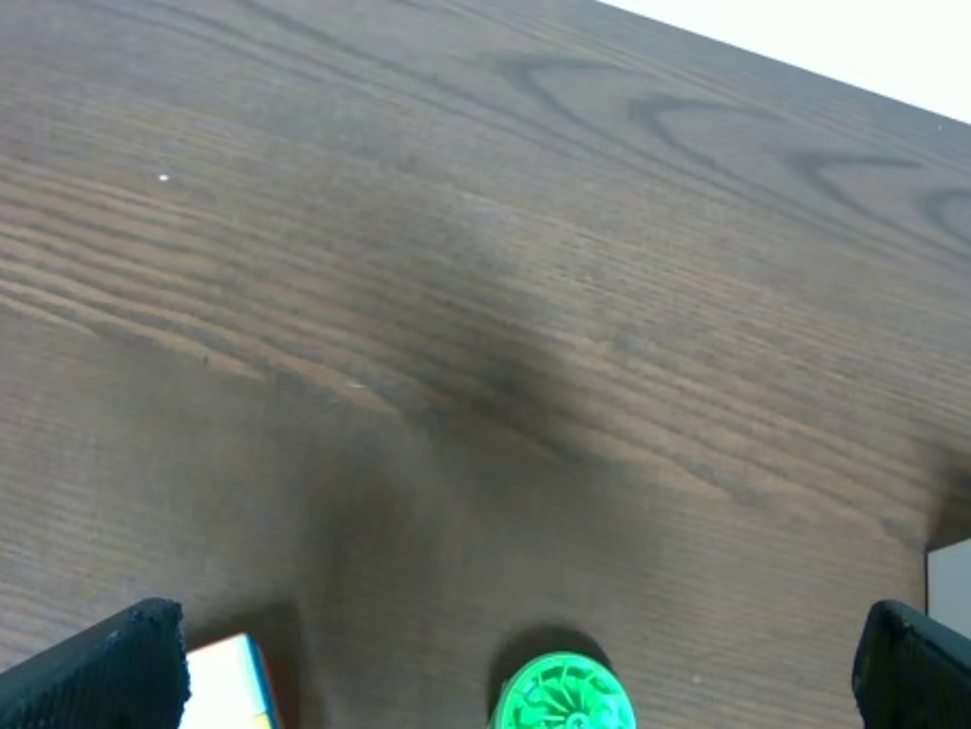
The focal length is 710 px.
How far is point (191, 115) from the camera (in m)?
0.373
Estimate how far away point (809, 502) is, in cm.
34.4
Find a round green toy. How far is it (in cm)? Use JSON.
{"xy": [561, 717], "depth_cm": 25.1}
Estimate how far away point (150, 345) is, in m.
0.309
